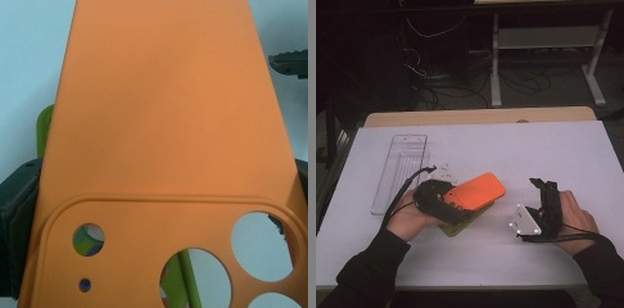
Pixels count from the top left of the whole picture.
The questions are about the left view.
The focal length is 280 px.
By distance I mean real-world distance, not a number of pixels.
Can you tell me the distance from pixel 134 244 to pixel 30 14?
239mm

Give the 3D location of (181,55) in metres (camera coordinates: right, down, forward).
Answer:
(0.009, -0.033, 0.095)

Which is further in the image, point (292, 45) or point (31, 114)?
point (292, 45)

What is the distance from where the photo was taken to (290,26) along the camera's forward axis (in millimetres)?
277

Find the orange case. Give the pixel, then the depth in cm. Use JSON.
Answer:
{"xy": [165, 128], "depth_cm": 8.0}

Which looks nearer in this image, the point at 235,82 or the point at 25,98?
the point at 235,82

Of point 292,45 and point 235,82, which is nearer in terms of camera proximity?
point 235,82

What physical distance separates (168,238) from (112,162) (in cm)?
2.4

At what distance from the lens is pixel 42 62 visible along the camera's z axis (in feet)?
0.688

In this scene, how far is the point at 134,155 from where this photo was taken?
0.246 ft

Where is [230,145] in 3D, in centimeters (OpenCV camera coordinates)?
(2.1, -0.2, 7.9)

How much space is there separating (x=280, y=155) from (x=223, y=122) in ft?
0.060

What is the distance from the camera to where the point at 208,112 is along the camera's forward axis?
0.276ft

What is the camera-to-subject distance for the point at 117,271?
6.3 centimetres

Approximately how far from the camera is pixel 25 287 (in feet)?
0.202

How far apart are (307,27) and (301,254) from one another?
283 millimetres

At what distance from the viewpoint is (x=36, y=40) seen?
219mm

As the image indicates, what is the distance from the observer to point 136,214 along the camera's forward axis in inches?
2.69
